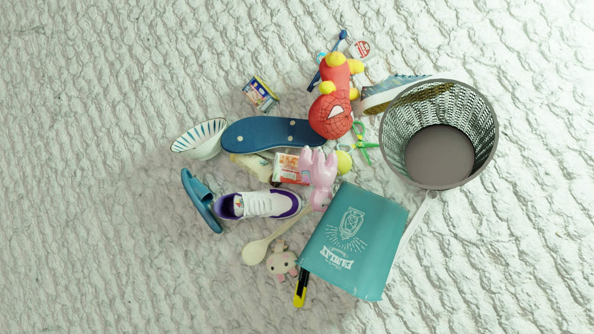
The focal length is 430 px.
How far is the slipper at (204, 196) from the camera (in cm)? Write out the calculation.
Opposite edges: (182, 169), (223, 230)
Real size across the view: about 20.9 cm
Size in pixels = sqrt((223 - 182)^2 + (230 - 169)^2) = 73 px
Distance = focal length * real size / size in pixels = 430 * 20.9 / 73 = 123.1 cm
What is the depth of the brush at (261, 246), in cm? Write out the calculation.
Opposite edges: (248, 265), (309, 203)
Real size across the view: about 22.9 cm
Size in pixels = sqrt((309 - 248)^2 + (265 - 203)^2) = 87 px
Distance = focal length * real size / size in pixels = 430 * 22.9 / 87 = 113.2 cm
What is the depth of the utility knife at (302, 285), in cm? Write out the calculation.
Opposite edges: (305, 269), (298, 308)
Real size across the view: about 10.5 cm
Size in pixels = sqrt((305 - 298)^2 + (308 - 269)^2) = 40 px
Distance = focal length * real size / size in pixels = 430 * 10.5 / 40 = 112.9 cm
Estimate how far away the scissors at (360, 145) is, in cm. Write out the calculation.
Opposite edges: (335, 146), (371, 163)
Real size across the view: about 10.3 cm
Size in pixels = sqrt((371 - 335)^2 + (163 - 146)^2) = 40 px
Distance = focal length * real size / size in pixels = 430 * 10.3 / 40 = 110.7 cm
